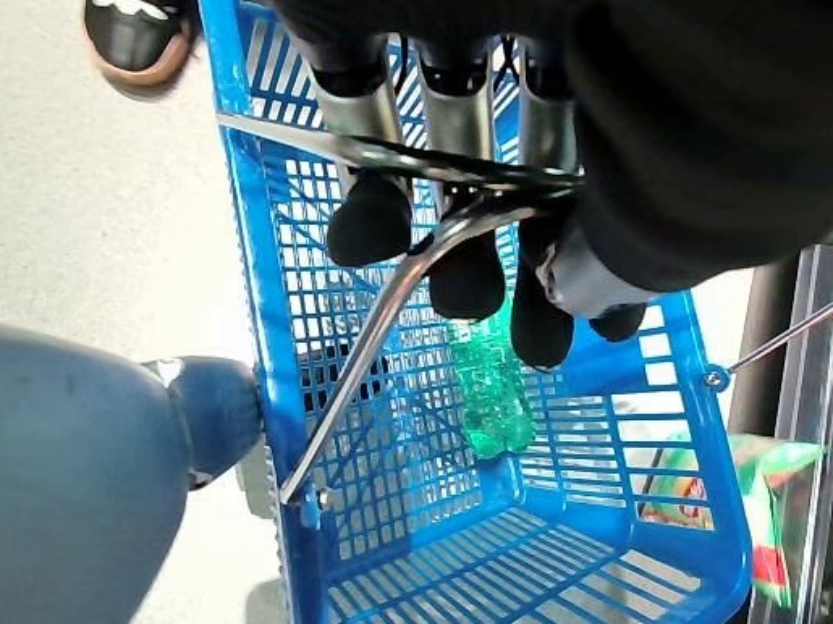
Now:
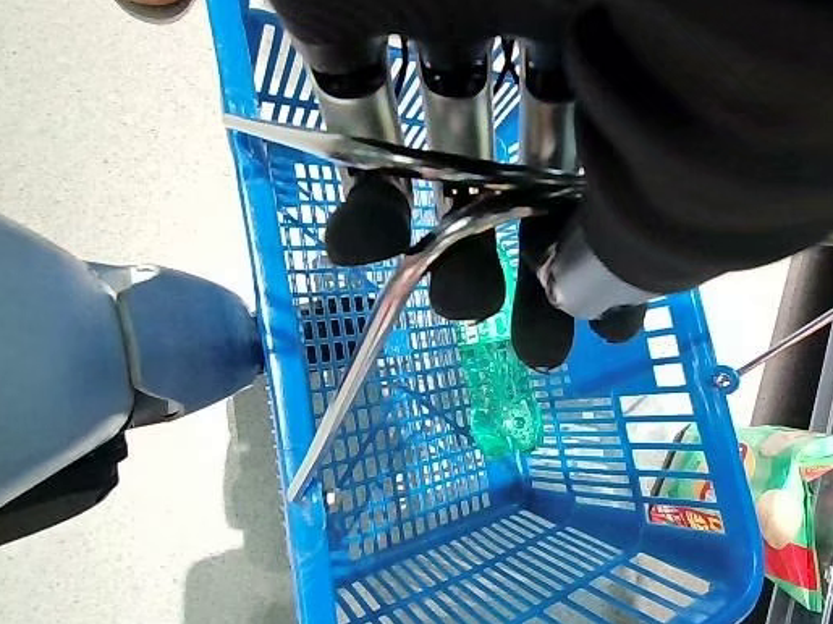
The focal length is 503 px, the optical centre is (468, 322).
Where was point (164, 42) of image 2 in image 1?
[154, 119]
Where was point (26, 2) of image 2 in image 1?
[20, 89]
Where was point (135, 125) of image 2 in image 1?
[130, 198]
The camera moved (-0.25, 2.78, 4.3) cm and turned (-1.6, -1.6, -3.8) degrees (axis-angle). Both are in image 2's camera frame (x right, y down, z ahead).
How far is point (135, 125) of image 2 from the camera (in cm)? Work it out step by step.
In image 1: (130, 198)
Lens distortion: small
With the camera's turn undone = (130, 198) rotated by (1.6, 1.6, 3.8) degrees = (157, 164)
Disparity in y = 164 - 125 = 39 px
Pixels from centre = 164 - 322 = -158 px
Depth = (focal length * move down - pixels from centre * move ahead) / disparity = (503 * 2.78 - (-158) * 4.3) / 39 = (1398.34 - (-679.4)) / 39 = 2077.74 / 39 = 53.3 cm
